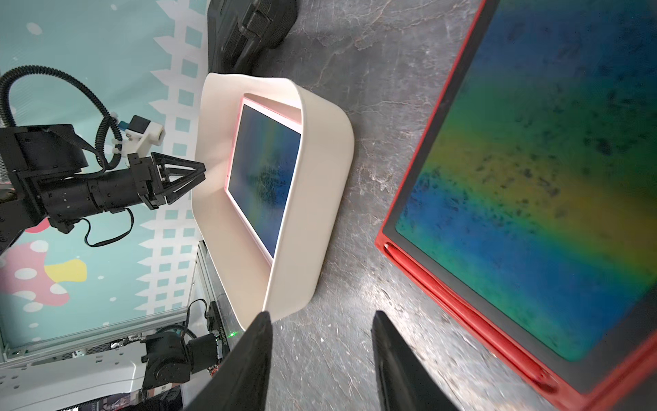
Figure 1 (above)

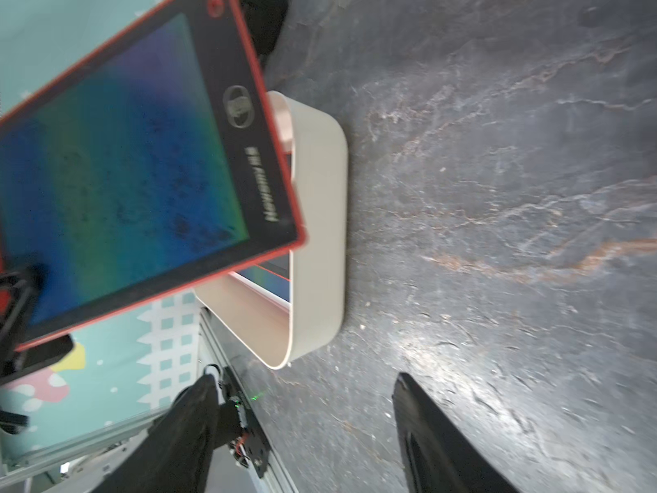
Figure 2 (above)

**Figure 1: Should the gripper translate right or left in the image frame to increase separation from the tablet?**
Left

